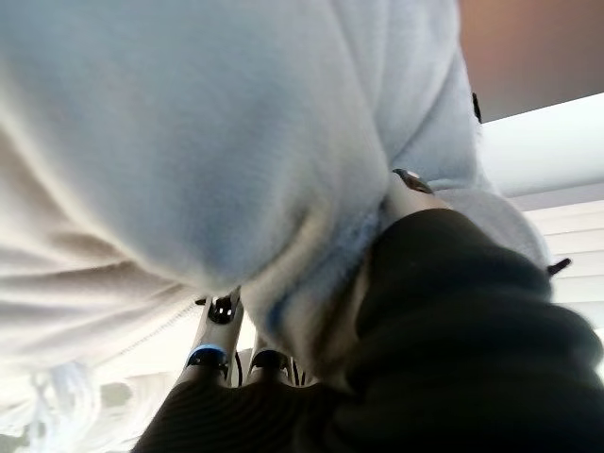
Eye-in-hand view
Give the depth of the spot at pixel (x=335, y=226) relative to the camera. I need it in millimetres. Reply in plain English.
It's about 74 millimeters away.
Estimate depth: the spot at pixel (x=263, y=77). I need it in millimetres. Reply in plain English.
The spot at pixel (x=263, y=77) sits about 68 millimeters away.
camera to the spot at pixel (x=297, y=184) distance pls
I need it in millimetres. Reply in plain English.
Close to 72 millimeters.
